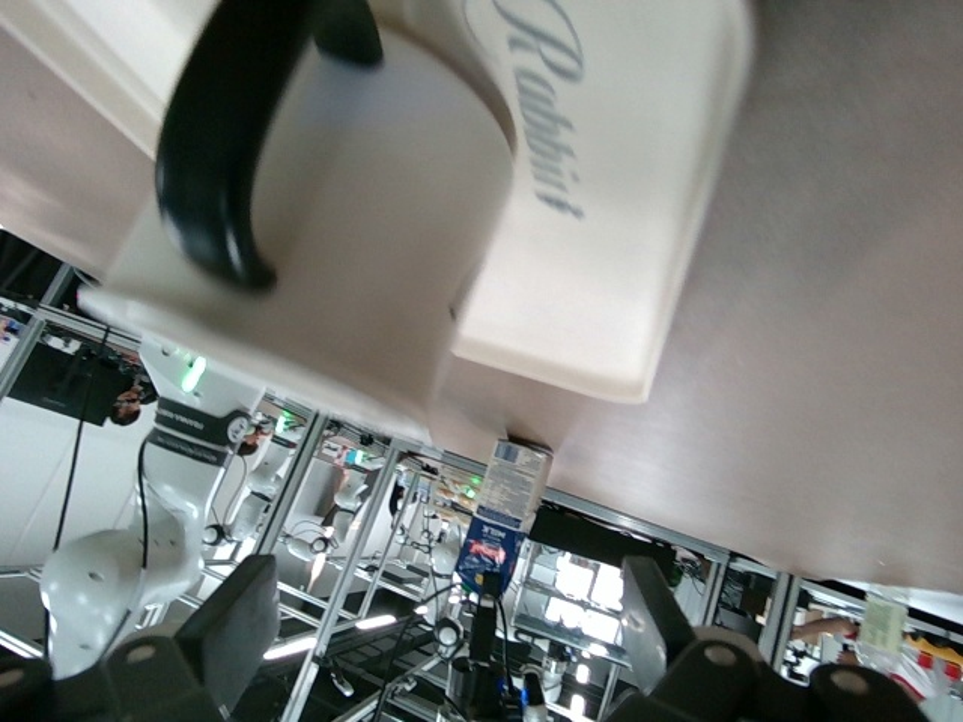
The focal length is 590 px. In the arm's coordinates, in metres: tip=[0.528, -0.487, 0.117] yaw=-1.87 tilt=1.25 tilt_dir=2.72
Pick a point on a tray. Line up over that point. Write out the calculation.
Tray: pixel (632, 226)
Where the gripper would land: (575, 212)
Error right in the picture ≈ 0.020 m
Error up in the picture ≈ 0.003 m
Picture right, in the arm's axes = (cos(yaw), sin(yaw)) = (cos(-1.87), sin(-1.87)) = (-0.295, -0.956)
Picture up, in the arm's axes = (-sin(yaw), cos(yaw)) = (0.956, -0.295)
Move = error right × picture right + error up × picture up = 0.020 × (-0.295, -0.956) + 0.003 × (0.956, -0.295) = (-0.003, -0.020) m
Target = tip + move = (0.528, -0.487) + (-0.003, -0.020) = (0.525, -0.507) m
Distance to move = √((-0.003)² + (-0.020)²) = 0.02022 m
Lined up to begin with (within 0.02 m)? 0.02022 ≥ 0.02, so no
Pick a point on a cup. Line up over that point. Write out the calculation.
Cup: pixel (348, 226)
Where the gripper would land: (575, 212)
Error right in the picture ≈ -0.044 m
Error up in the picture ≈ 0.059 m, ignoring height (the point only appears below the landing spot because of the viewpoint)
Picture right, in the arm's axes = (cos(yaw), sin(yaw)) = (cos(-1.87), sin(-1.87)) = (-0.295, -0.956)
Picture up, in the arm's axes = (-sin(yaw), cos(yaw)) = (0.956, -0.295)
Move = error right × picture right + error up × picture up = -0.044 × (-0.295, -0.956) + 0.059 × (0.956, -0.295) = (0.069, 0.025) m
Target = tip + move = (0.528, -0.487) + (0.069, 0.025) = (0.597, -0.462) m
Distance to move = √(0.069² + 0.025²) = 0.073 m
Lined up to begin with (within 0.02 m)? 0.073 ≥ 0.02, so no
